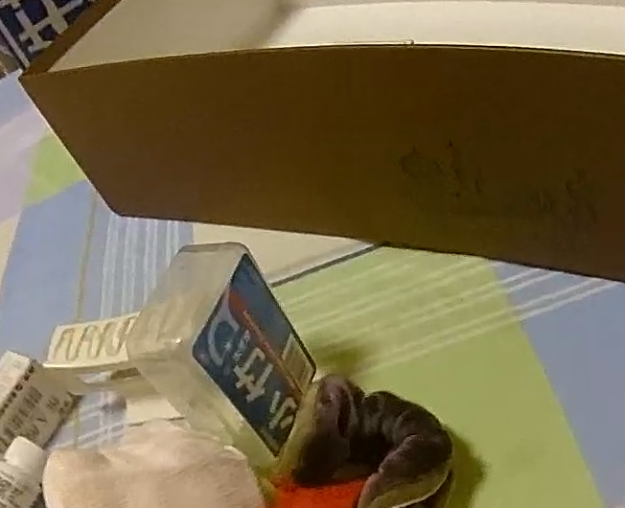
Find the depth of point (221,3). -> 17.3 inches
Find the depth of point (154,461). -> 8.3 inches
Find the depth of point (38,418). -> 11.5 inches
